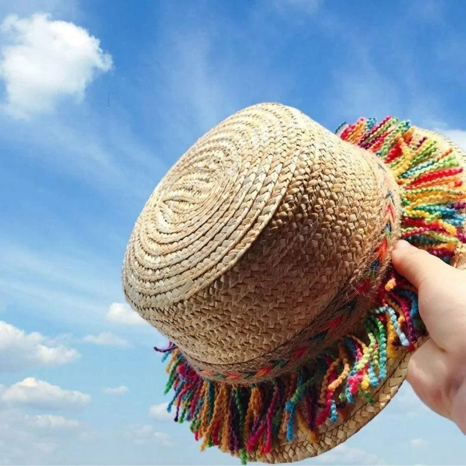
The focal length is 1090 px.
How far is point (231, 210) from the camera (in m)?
0.709
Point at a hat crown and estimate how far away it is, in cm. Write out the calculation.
Pixel: (257, 238)
Edge pixels: (162, 331), (356, 146)
Span in pixels = √((356 - 162)² + (331 - 146)²) = 268 px
Physical span ≈ 17.5 cm
Depth = focal length · physical span / span in pixels = 1090 · 17.5 / 268 = 71.2 cm
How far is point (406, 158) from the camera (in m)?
0.799
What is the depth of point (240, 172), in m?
0.720
